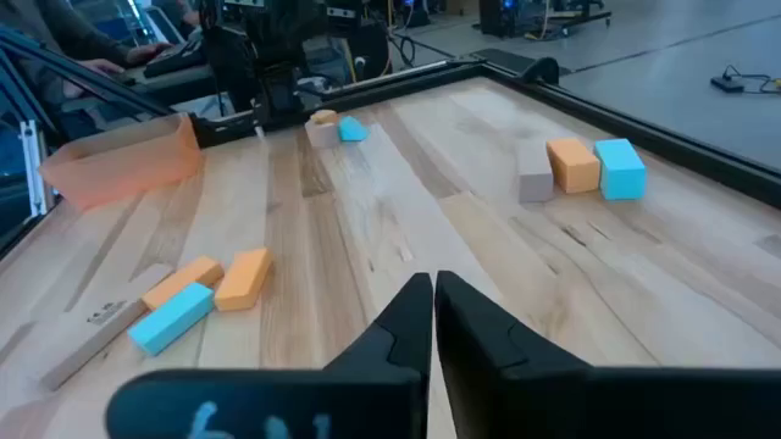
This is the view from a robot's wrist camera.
Question: Which way, left or right, should a helper shove the light teal block located at column 622, row 178, as seen by the camera, so the gap between it and the gripper grows?
Options: left | right
Answer: right

Question: For someone looking through this camera's viewfinder, is the tan block located at column 574, row 159 on their left or right?
Options: right | left
Answer: right

Question: From the camera's view, which side of the gripper, left or right, is the same side the light teal block located at column 622, row 178 is on?
Options: right | left
Answer: right

Question: Answer true or false: in the wrist camera view, the gripper is to the left of the tan block located at column 574, row 159.
Options: false | true
Answer: true

